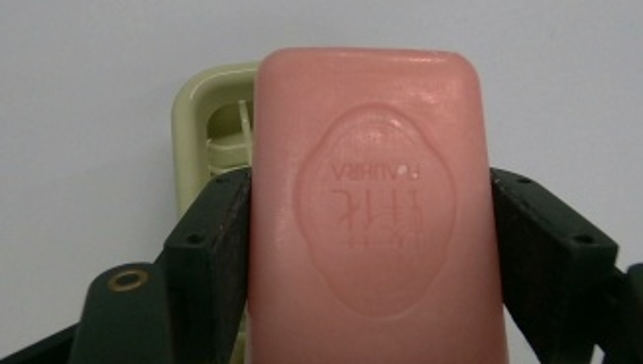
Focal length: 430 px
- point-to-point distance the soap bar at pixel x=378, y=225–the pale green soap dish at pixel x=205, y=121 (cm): 9.8
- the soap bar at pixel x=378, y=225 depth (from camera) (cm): 8.3
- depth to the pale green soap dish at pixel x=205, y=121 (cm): 15.9
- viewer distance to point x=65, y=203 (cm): 16.7
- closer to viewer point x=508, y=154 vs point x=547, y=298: point x=547, y=298
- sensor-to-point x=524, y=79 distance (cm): 20.2
